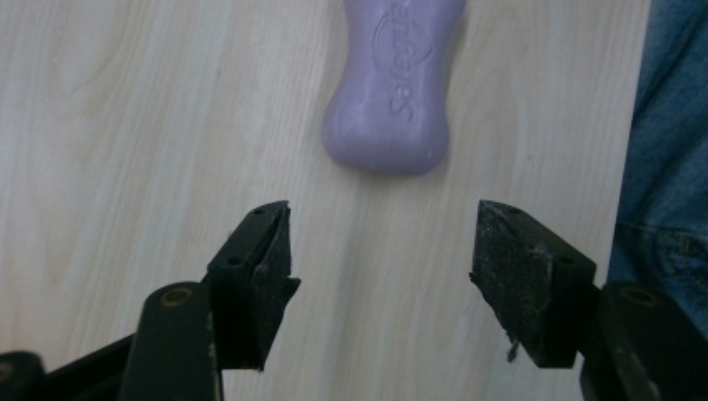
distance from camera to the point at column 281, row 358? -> 0.16 m
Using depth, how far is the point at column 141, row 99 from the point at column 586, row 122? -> 0.21 m
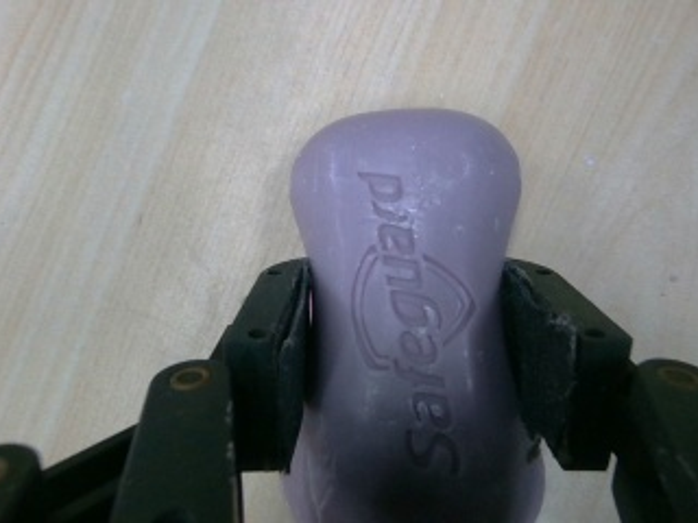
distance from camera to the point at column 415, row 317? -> 0.08 m
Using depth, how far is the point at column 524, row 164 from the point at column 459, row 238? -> 0.06 m
